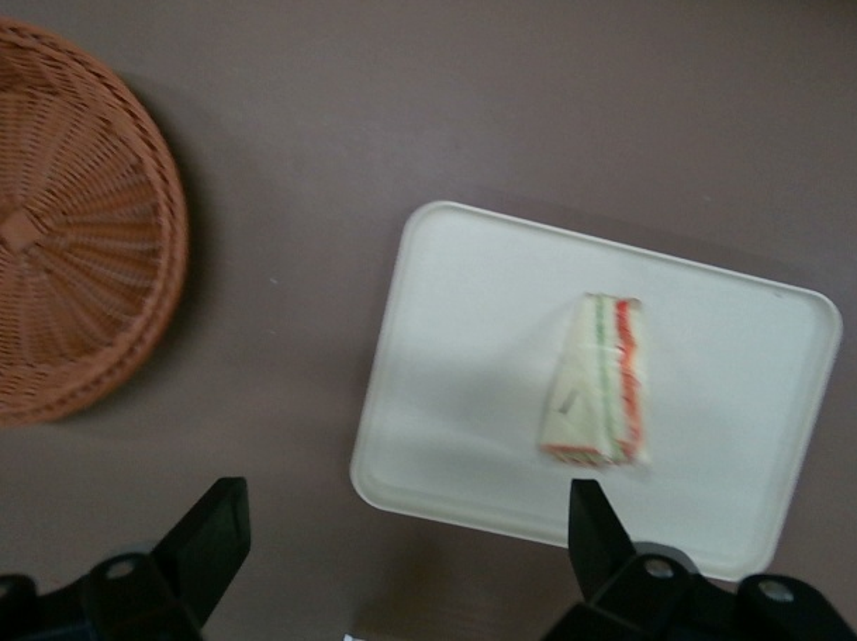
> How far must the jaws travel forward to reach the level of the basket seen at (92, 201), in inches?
11.2 inches
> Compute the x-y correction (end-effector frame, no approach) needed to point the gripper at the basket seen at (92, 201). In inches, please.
left 10.7 inches, up 3.7 inches
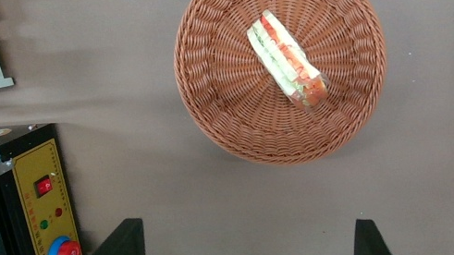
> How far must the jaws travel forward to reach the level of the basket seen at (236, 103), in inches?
15.6 inches
